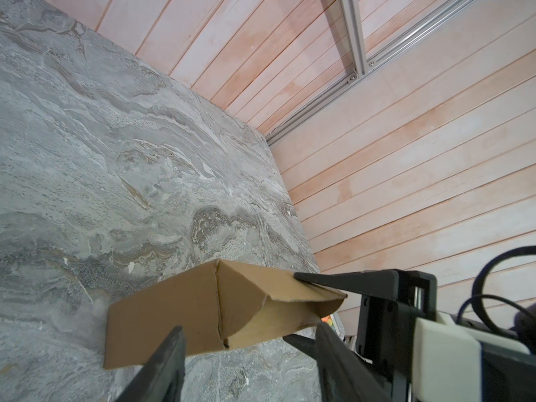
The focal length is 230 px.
remaining fingertip advance to the cardboard at (237, 305) (mm): 33
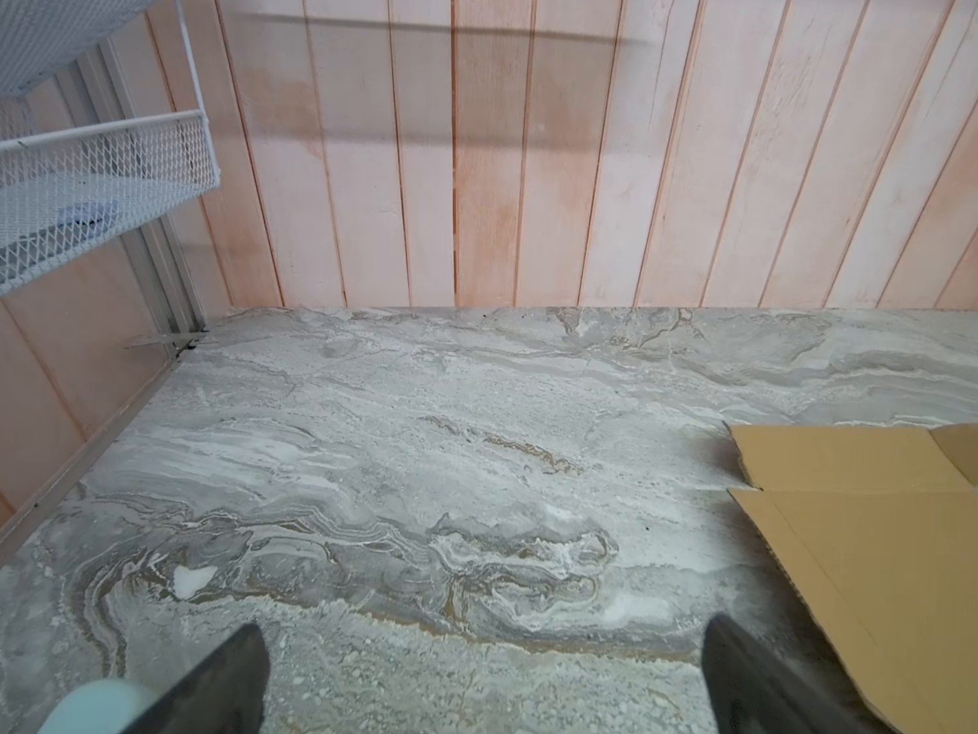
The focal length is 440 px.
remaining fingertip advance to the cardboard at (961, 590) (mm): 99
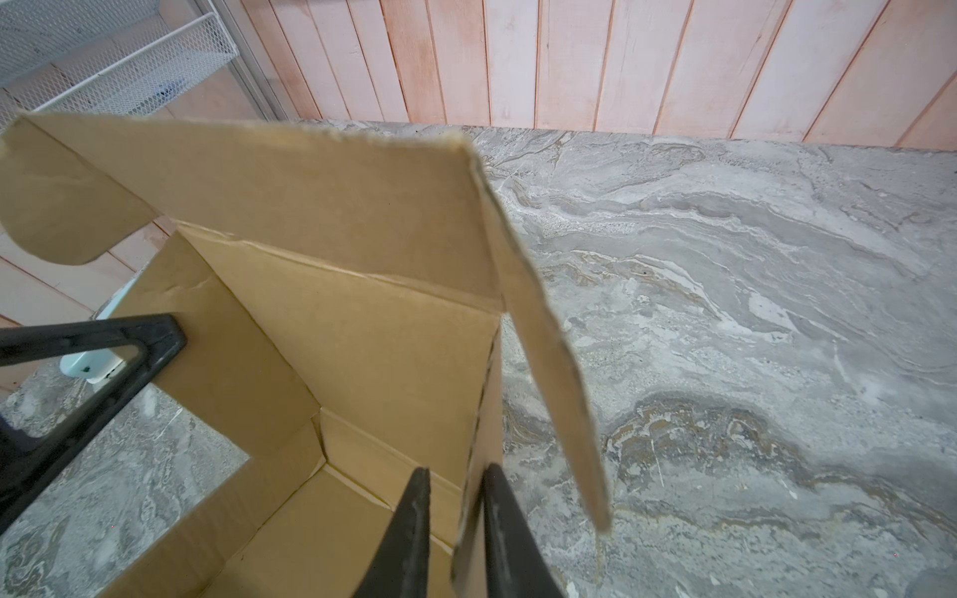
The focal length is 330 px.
remaining fingertip advance to the cardboard at (340, 272) (mm): 37
